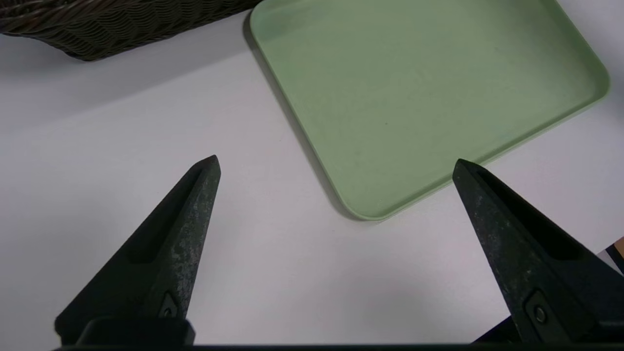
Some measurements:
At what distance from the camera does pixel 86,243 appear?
272mm.
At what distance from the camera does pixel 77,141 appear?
293mm.
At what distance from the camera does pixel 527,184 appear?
344mm.
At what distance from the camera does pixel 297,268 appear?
291mm.
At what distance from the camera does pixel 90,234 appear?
275mm.
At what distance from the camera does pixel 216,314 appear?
272mm.
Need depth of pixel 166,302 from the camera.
75mm.
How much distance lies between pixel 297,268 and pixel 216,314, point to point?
80mm.
